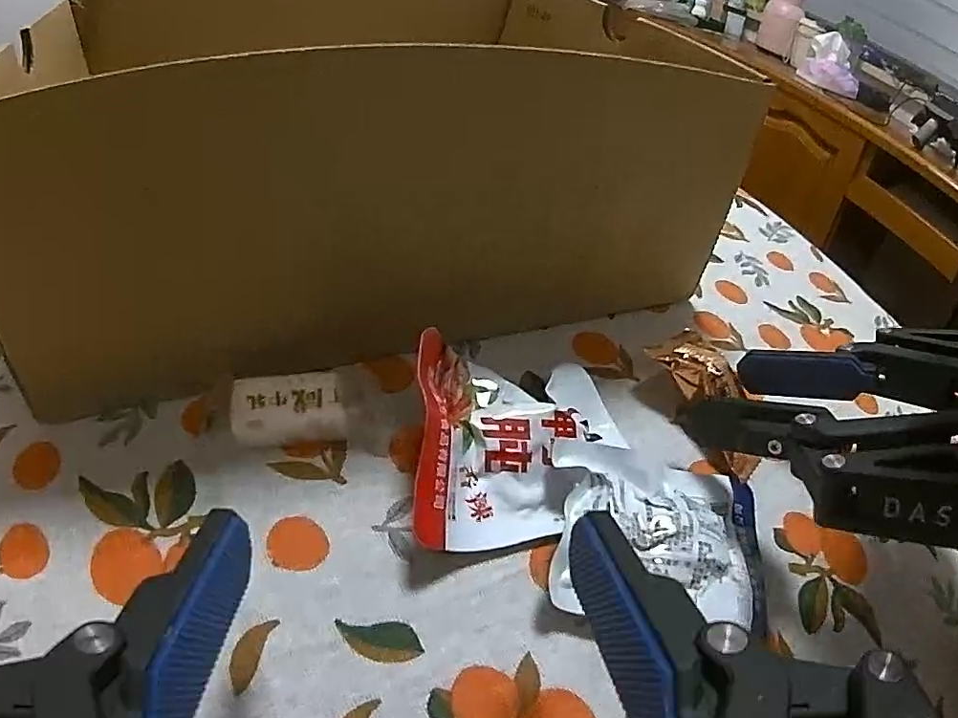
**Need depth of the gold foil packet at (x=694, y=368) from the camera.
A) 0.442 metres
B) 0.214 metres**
B

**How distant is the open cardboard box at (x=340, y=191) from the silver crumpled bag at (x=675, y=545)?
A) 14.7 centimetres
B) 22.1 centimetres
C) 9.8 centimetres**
A

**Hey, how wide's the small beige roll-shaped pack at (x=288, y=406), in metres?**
0.023 metres

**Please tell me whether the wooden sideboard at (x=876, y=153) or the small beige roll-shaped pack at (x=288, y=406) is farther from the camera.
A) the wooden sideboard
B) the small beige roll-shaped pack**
A

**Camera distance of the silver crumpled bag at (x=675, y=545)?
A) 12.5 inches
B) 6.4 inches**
B

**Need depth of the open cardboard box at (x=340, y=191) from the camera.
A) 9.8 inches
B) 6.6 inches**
B

